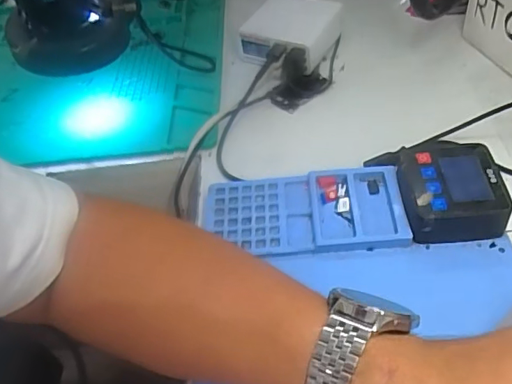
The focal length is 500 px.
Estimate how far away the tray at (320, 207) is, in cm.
38.1
